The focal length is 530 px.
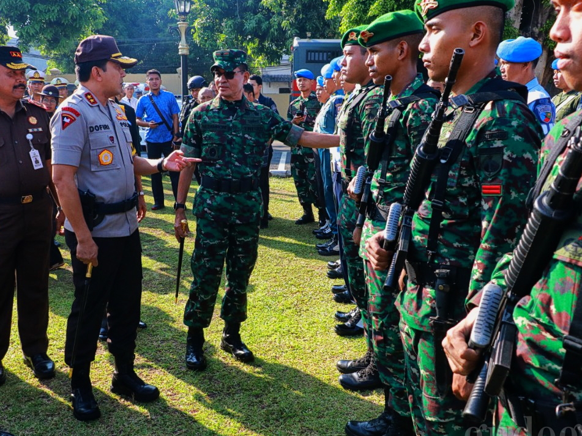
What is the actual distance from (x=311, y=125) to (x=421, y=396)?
23.7ft

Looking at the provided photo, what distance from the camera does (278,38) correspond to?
27971 millimetres

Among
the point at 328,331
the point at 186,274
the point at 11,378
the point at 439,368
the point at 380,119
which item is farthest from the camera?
the point at 186,274

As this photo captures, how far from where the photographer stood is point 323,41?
14.9 m

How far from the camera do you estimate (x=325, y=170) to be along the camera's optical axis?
729cm

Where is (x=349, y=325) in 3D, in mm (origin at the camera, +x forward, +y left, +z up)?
(4778, -510, -948)

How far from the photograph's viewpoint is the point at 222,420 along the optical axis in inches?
138

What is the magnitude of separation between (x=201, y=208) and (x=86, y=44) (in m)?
1.42

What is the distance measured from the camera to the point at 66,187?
324 centimetres

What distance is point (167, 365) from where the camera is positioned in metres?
4.24

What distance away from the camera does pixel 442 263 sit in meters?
2.27

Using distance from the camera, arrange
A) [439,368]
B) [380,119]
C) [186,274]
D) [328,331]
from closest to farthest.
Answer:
[439,368] → [380,119] → [328,331] → [186,274]

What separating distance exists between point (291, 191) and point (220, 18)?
2232 cm

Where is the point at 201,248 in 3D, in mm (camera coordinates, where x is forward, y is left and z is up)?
(4136, 699, -238)

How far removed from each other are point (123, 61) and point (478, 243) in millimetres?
2626

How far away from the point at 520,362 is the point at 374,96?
2818mm

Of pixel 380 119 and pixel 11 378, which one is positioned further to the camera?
pixel 11 378

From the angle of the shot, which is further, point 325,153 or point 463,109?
point 325,153

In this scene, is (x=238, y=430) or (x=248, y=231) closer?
(x=238, y=430)

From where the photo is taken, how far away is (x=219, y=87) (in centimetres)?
411

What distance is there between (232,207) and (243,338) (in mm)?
1287

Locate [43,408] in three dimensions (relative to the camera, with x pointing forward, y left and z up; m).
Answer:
(3.61, 1.71, -1.32)

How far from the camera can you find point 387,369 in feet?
10.4
